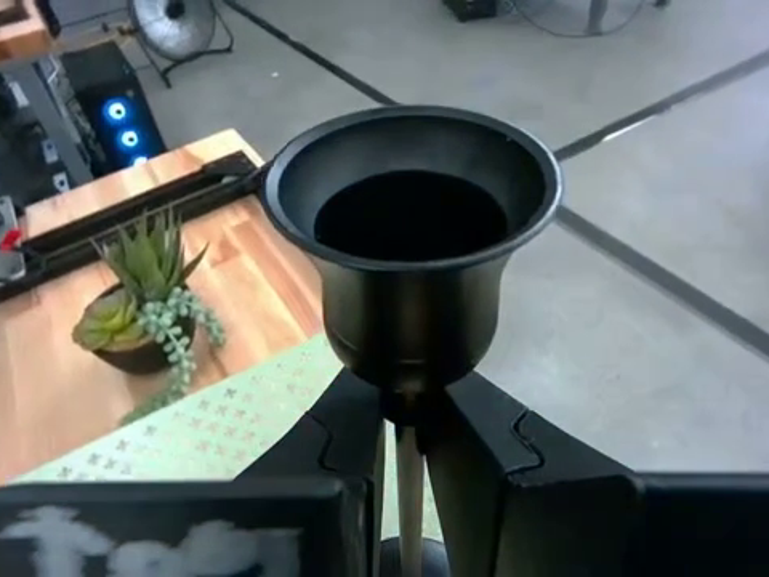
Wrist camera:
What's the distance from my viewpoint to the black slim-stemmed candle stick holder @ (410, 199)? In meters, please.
0.096 m

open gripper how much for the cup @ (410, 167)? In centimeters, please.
3.9 cm

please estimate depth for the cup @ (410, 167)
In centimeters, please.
9.4 cm

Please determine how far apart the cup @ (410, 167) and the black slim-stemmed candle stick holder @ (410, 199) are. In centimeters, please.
0.6 cm

